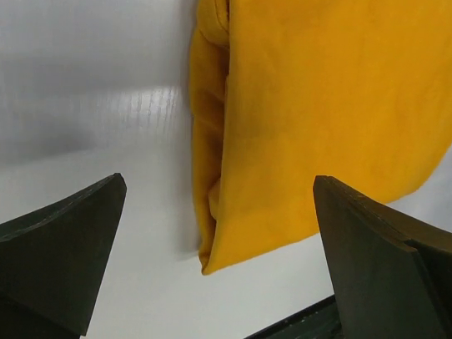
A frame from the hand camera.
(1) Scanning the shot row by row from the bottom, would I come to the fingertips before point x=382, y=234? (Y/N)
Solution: N.
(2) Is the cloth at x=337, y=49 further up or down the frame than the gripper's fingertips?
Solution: Up.
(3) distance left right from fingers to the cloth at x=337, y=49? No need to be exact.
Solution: Right: 7 cm.
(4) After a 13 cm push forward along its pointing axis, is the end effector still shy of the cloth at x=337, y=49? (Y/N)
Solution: N.
